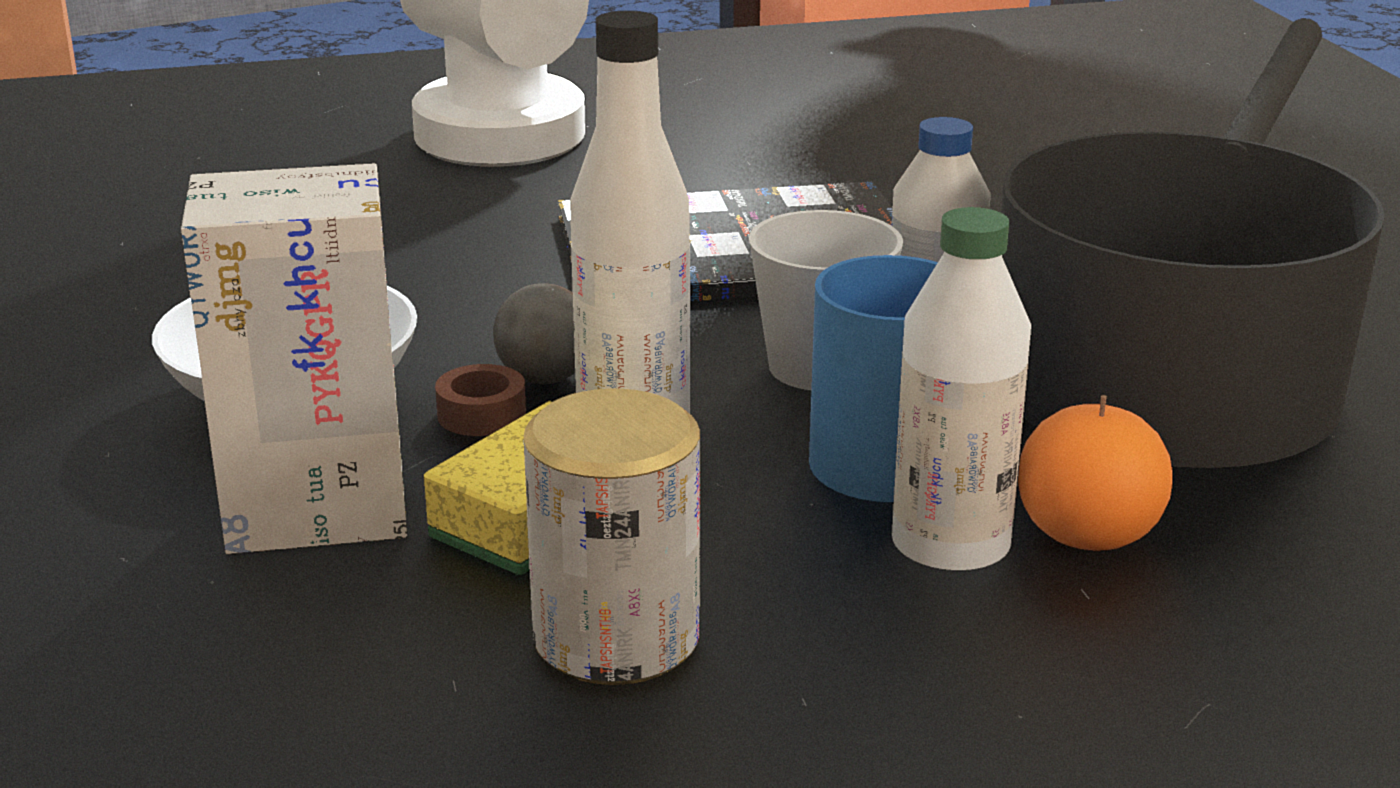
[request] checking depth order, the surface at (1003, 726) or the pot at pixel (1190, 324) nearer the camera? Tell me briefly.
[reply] It looks like the surface at (1003, 726) is nearer.
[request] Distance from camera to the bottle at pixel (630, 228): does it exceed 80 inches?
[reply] no
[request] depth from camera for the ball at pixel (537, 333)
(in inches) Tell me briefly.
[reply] Its depth is about 39.9 inches.
